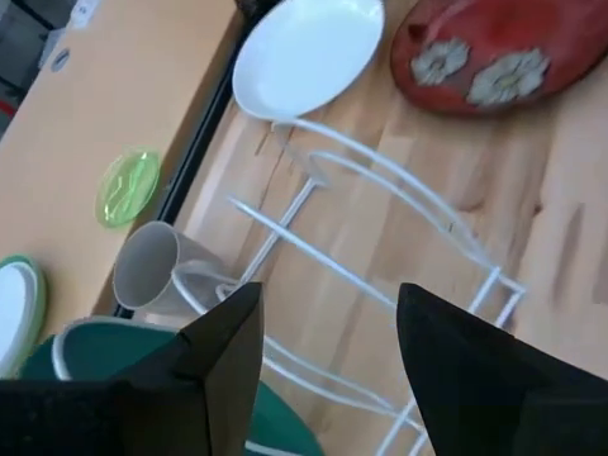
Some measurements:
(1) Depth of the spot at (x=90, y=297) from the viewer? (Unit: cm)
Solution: 62.6 centimetres
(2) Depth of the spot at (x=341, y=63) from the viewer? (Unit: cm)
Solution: 55.3 centimetres
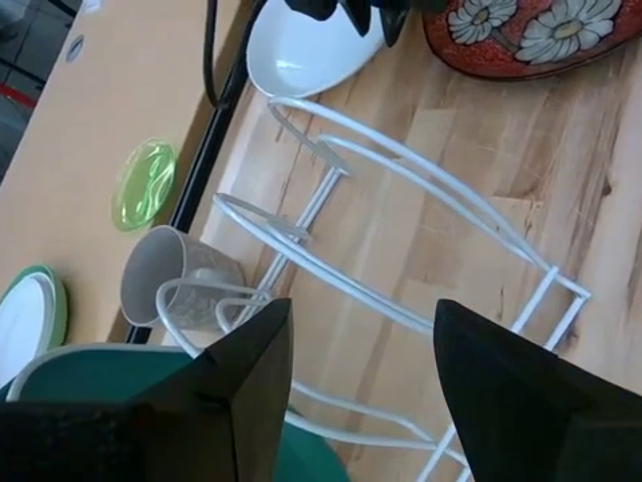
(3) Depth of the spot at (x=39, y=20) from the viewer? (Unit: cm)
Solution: 309.0 centimetres
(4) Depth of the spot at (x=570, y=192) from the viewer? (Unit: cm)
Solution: 32.3 centimetres
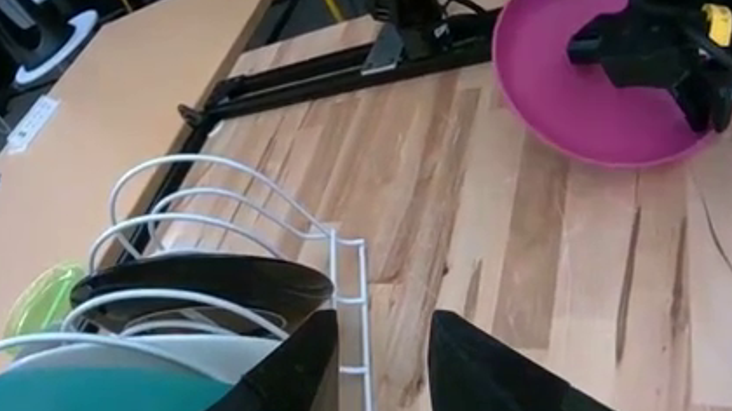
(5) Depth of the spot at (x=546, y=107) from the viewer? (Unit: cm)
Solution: 53.1 centimetres
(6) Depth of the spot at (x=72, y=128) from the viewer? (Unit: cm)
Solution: 121.8 centimetres
